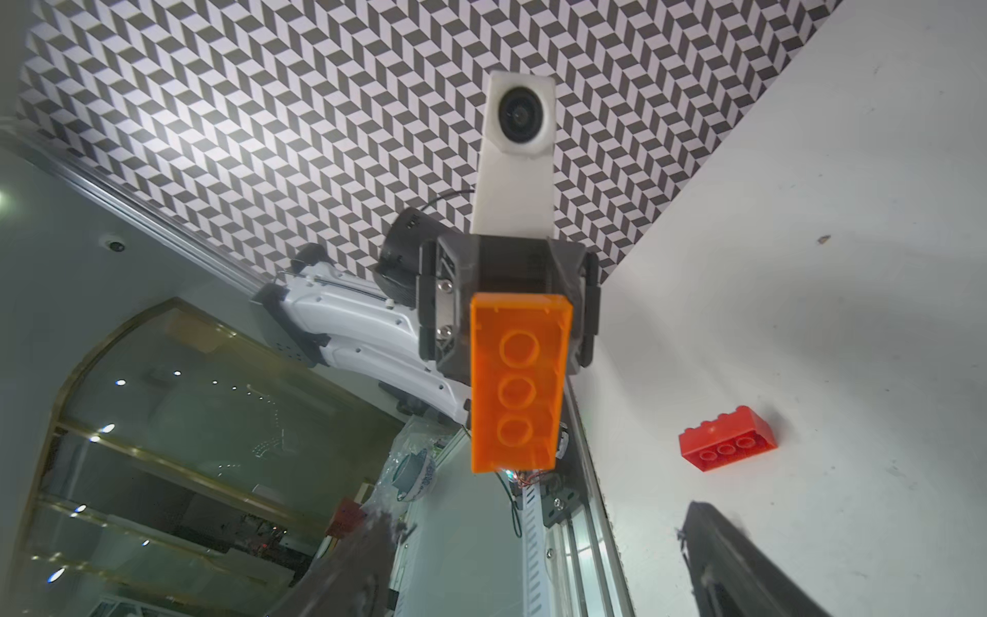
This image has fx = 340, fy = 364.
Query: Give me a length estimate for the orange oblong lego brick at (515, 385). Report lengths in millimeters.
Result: 62mm
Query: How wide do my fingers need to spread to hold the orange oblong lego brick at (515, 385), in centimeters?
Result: 3.1cm
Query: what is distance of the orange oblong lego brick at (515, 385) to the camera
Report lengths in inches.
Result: 4.6in
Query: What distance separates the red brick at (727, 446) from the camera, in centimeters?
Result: 26.3cm
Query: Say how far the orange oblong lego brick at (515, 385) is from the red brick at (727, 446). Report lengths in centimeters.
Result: 22.8cm
